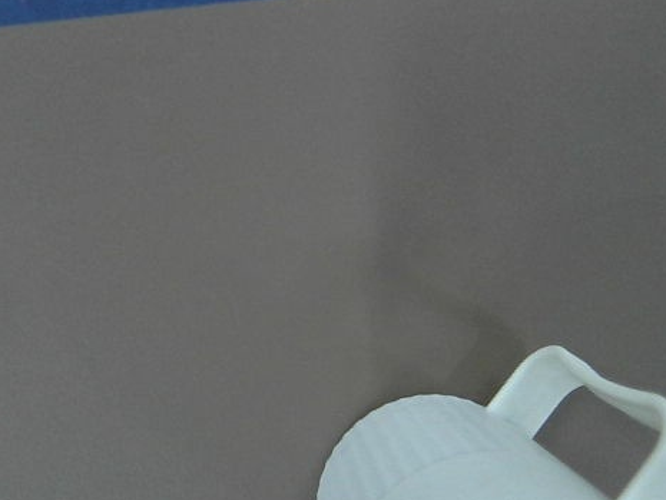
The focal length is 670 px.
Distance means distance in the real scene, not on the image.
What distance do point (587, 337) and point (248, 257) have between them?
11.9cm

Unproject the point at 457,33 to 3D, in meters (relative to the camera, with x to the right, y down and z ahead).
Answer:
(0.040, -0.069, 0.219)

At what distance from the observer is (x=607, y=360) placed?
0.769ft

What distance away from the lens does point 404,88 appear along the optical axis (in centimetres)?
21.8

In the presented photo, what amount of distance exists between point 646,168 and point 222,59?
5.68 inches

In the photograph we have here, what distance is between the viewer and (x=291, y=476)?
0.729 ft

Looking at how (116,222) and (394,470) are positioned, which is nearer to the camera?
(394,470)

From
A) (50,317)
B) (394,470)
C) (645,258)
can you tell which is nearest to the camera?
(394,470)

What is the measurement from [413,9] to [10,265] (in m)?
0.151

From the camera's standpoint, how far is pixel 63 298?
0.208 meters

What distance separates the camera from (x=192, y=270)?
213 mm

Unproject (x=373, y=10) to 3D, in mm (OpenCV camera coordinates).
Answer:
(12, -76, 215)

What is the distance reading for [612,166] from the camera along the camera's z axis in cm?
22.9

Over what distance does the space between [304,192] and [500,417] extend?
0.310ft

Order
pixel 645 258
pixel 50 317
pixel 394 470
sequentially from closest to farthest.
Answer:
pixel 394 470, pixel 50 317, pixel 645 258

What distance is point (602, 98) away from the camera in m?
0.227

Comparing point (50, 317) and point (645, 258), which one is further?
point (645, 258)

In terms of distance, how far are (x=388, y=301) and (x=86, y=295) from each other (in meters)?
0.098

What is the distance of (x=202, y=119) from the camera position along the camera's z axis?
0.210 meters

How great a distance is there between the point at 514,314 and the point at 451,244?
0.032 m

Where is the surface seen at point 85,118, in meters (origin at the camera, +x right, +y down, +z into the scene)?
(-0.077, -0.041, 0.205)

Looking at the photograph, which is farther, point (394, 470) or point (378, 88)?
point (378, 88)

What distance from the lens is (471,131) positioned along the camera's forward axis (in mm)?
222
